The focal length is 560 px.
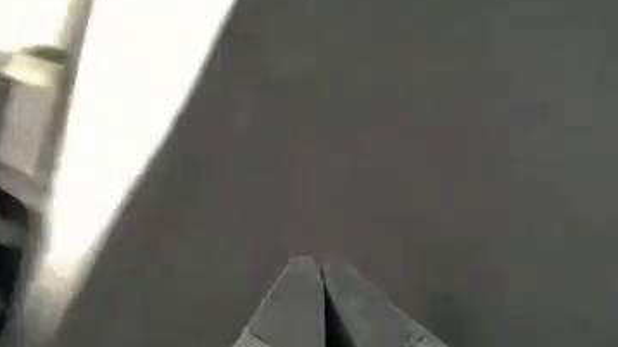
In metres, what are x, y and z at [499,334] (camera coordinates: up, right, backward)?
(-0.042, 0.049, -0.147)

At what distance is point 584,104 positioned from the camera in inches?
6.56

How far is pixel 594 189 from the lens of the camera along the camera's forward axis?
157mm

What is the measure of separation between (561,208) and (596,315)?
0.094ft

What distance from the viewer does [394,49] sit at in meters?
0.185

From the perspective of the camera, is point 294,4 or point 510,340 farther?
point 294,4

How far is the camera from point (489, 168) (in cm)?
16.4

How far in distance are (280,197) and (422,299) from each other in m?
0.050

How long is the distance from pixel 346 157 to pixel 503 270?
0.178 ft

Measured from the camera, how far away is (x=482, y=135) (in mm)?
168

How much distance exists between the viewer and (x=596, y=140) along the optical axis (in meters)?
0.162

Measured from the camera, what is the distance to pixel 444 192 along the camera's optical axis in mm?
163

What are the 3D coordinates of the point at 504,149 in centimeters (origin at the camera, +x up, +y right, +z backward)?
(0.7, 5.5, -16.5)

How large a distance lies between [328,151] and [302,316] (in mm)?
100

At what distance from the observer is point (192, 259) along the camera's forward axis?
16.1 cm

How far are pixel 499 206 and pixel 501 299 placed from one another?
26 millimetres

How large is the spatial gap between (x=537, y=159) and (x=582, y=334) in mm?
48

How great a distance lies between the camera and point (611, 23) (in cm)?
17.5

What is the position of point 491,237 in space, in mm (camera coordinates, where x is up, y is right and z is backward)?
(-17, 49, -156)
